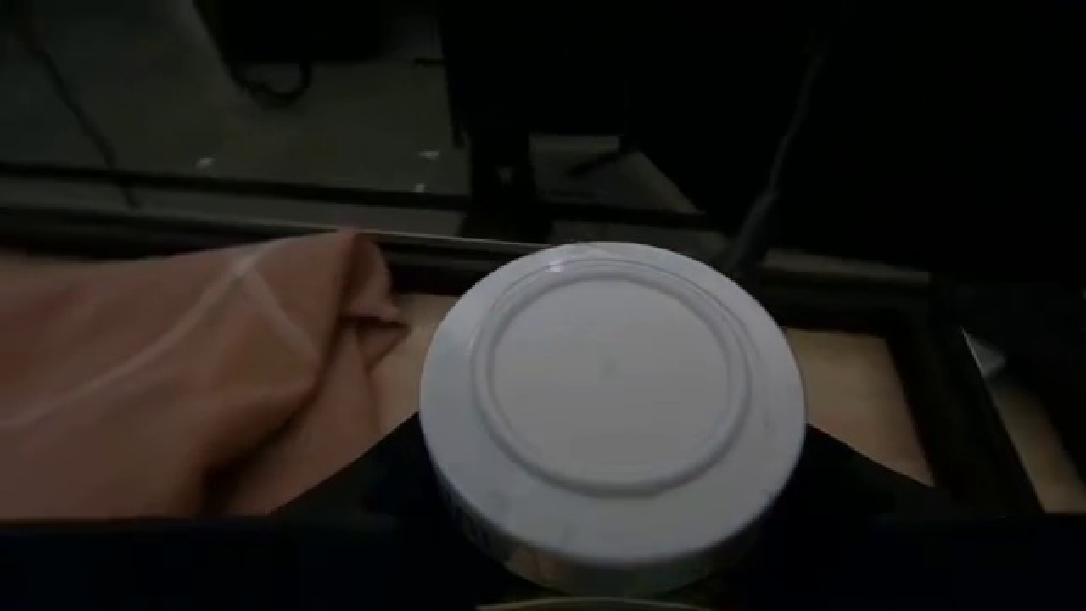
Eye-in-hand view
**Question:** Point to a white-lidded jar, then give the depth in m.
**Answer:** (613, 399), 0.071 m

